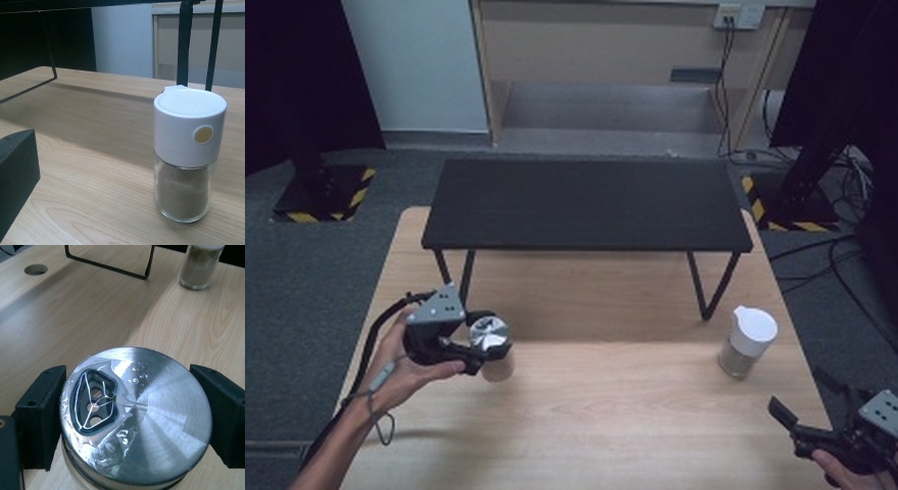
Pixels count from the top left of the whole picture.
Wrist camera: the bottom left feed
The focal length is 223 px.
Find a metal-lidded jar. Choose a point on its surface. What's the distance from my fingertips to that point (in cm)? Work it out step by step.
Where the fingertips would meet: at (123, 382), depth: about 11.4 cm
Metal-lidded jar: at (138, 414), depth: about 7.9 cm
Forward = object depth - fingertip depth = 7.9 - 11.4 = -3.5 cm
Right of the fingertips: about 0.2 cm
Down from the fingertips: about 0.9 cm
Total distance = sqrt(forward^2 + right^2 + down^2) = sqrt((-3.5)^2 + 0.2^2 + 0.9^2) = 3.6 cm
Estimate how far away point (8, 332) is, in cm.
47.0
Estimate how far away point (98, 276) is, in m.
0.629
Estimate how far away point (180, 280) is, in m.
0.606
